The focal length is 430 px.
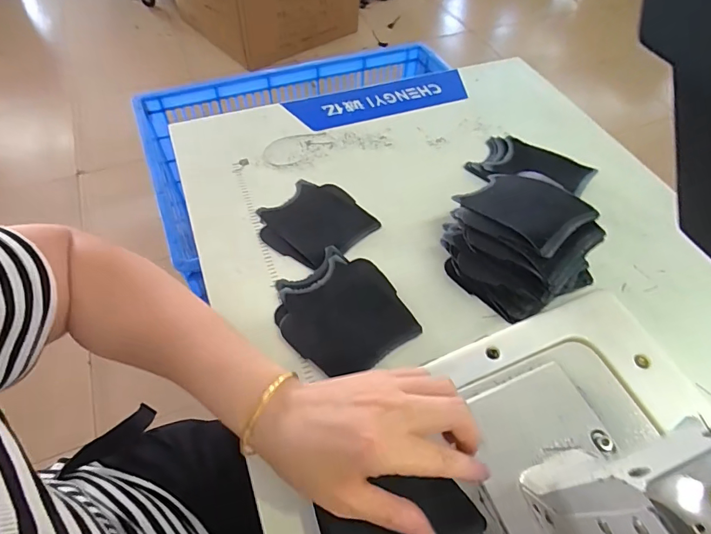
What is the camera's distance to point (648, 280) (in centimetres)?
43.3

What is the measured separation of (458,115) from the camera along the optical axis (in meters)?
0.588

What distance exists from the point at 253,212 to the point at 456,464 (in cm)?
32.4

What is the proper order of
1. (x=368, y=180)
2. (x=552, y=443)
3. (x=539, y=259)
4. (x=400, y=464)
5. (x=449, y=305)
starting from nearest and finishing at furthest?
1. (x=400, y=464)
2. (x=552, y=443)
3. (x=539, y=259)
4. (x=449, y=305)
5. (x=368, y=180)

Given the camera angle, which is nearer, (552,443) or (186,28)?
(552,443)

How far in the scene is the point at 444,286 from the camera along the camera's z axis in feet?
1.367

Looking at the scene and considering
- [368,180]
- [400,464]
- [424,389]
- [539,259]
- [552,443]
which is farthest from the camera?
[368,180]

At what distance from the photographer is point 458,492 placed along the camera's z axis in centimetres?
29.2

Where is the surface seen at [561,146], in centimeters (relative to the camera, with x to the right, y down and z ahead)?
(25.6, -15.0, 53.2)

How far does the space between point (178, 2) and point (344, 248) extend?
7.611 ft

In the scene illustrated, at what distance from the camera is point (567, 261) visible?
14.36 inches

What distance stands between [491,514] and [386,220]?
286 millimetres

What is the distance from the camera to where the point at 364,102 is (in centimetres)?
60.3

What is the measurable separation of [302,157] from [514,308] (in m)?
0.303

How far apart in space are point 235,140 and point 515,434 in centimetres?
45.2

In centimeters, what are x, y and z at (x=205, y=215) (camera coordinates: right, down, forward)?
(-16.5, -5.6, 47.0)

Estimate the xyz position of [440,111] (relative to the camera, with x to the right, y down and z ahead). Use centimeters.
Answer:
(11.9, -21.8, 59.9)

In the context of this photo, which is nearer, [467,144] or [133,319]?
[133,319]

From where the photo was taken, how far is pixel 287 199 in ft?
1.573

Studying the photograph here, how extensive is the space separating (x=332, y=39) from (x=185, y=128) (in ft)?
6.602

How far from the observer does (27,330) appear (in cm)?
26.7

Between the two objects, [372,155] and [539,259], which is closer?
[539,259]

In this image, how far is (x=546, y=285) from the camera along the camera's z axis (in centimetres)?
36.4
